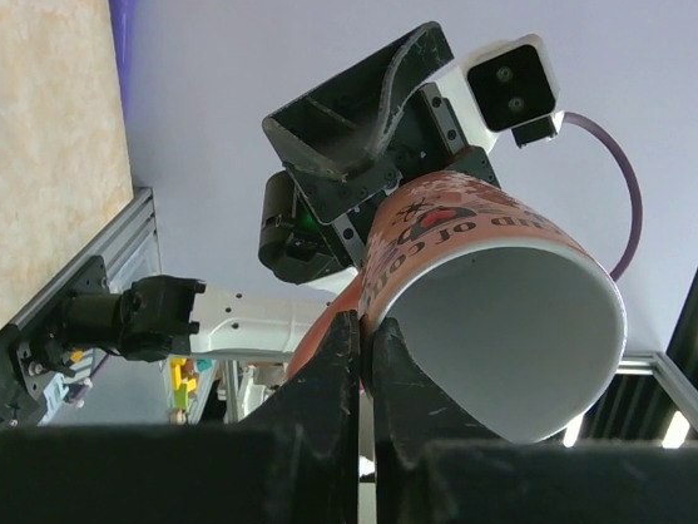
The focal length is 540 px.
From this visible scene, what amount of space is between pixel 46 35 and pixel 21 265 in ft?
0.772

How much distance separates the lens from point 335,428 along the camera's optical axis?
74 millimetres

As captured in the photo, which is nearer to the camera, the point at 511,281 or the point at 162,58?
the point at 511,281

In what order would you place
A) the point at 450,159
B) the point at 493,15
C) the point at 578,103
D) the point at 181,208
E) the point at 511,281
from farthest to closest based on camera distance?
the point at 181,208
the point at 578,103
the point at 493,15
the point at 450,159
the point at 511,281

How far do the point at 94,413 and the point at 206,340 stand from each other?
244 millimetres

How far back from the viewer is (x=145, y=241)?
33.90 inches

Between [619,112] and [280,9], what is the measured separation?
52.3 cm

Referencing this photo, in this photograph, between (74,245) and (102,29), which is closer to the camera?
(74,245)

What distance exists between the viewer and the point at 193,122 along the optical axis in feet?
2.695

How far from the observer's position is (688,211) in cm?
87.8

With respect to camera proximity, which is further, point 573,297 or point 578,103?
point 578,103

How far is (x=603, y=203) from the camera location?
87.9 cm

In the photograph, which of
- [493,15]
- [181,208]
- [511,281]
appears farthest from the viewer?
[181,208]

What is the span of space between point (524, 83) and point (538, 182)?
1.978ft

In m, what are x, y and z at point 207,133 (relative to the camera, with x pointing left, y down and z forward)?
(0.214, -0.195, 0.828)

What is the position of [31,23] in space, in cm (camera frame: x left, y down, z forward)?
(30.7, -23.1, 52.8)

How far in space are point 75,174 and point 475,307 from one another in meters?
0.592

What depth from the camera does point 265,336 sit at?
59.3 centimetres

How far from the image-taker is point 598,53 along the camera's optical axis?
76.4 cm

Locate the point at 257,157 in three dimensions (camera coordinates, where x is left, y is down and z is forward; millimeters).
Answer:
(141, -163, 846)

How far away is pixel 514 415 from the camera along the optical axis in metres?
0.153

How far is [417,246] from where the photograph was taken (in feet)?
0.446

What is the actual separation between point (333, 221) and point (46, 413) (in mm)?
469
